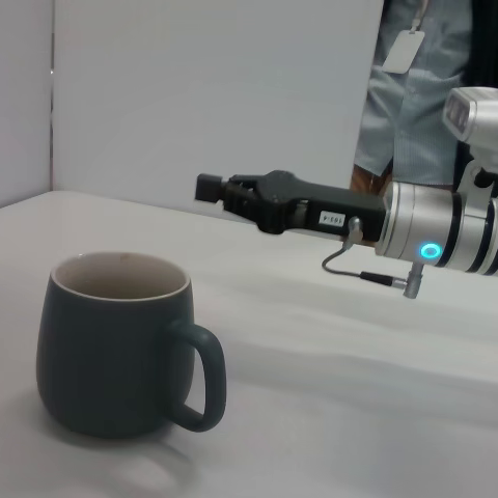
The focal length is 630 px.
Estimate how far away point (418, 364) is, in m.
0.487
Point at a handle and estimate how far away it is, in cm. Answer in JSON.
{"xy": [196, 336], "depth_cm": 33.1}
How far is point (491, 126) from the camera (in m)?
0.369
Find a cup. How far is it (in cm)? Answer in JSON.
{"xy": [119, 339], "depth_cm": 33.9}
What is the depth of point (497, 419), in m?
0.425
